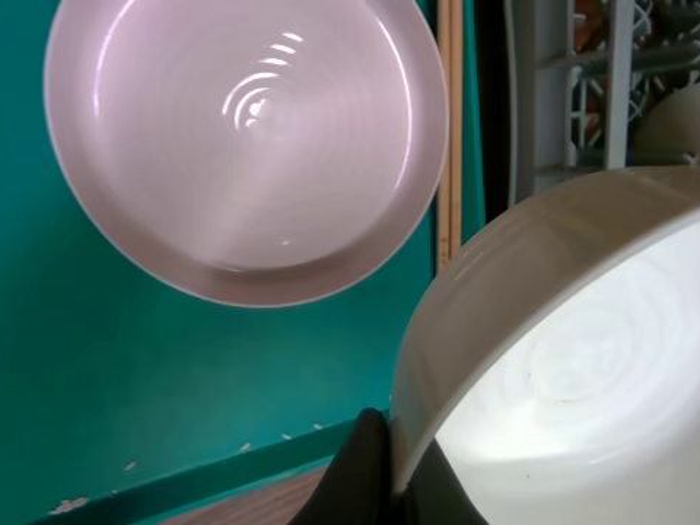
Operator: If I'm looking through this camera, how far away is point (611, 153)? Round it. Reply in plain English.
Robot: Looks like 19 cm.
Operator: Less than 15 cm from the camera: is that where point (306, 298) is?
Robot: no
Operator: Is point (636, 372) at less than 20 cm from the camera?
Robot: yes
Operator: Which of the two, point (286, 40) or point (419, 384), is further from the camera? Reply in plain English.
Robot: It's point (286, 40).
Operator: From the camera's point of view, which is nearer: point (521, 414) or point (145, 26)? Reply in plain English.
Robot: Point (521, 414) is nearer.
